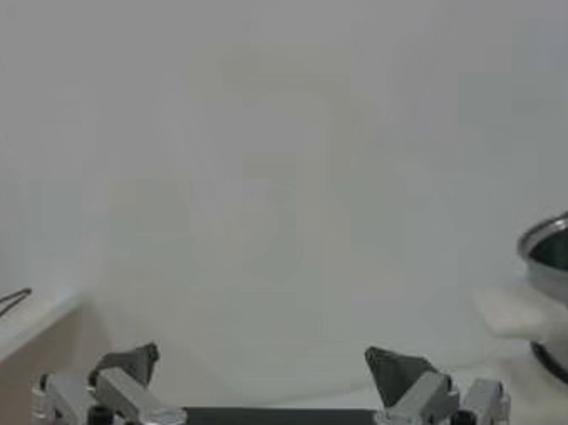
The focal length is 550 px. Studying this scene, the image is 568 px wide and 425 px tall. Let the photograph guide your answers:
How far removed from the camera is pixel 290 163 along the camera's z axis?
693mm

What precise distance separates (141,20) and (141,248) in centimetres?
28.9

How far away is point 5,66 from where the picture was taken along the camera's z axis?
0.696 metres

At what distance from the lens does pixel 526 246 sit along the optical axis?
427mm

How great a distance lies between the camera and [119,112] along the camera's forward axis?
69.6cm

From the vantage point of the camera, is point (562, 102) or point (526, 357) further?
point (562, 102)

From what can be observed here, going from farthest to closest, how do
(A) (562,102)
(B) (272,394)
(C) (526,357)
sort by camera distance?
1. (B) (272,394)
2. (A) (562,102)
3. (C) (526,357)

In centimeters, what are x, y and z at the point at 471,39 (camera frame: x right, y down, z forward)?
(22.0, -20.5, 67.0)

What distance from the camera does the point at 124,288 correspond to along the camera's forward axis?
0.718m

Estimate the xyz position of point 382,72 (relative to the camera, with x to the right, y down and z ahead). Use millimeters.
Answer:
(118, -169, 678)

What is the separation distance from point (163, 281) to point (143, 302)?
3.9cm

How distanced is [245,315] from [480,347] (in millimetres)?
298

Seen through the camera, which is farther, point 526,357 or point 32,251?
point 32,251

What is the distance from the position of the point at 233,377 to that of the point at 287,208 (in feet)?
0.773

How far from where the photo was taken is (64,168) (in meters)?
0.707

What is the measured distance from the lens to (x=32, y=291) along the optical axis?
72.2 centimetres

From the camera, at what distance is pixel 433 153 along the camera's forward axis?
0.686 m

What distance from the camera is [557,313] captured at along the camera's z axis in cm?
33.8

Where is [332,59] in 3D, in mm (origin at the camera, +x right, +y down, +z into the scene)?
(57, -186, 679)

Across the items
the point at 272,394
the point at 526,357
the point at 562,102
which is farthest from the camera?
the point at 272,394

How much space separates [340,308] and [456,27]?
36.8 centimetres

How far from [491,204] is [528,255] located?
0.937 ft
